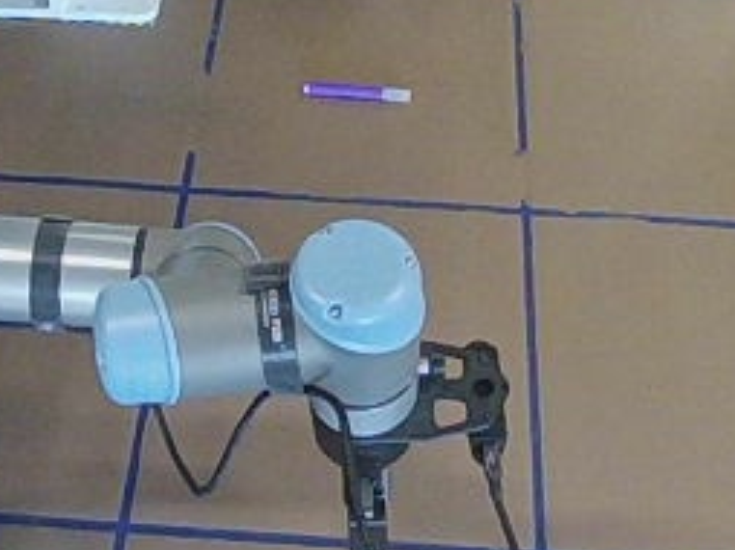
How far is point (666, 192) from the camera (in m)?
1.254
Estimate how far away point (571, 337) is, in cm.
114.6
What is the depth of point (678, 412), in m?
1.092
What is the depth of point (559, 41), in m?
1.396
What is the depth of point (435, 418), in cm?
72.1
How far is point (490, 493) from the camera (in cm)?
104.8
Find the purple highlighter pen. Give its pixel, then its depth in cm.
(386, 94), 134.0 cm
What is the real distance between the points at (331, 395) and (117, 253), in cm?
20.0
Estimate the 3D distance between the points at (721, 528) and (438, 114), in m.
0.574
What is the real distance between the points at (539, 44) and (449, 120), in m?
0.185
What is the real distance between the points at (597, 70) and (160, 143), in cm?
56.2
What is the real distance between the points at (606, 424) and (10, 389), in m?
0.614
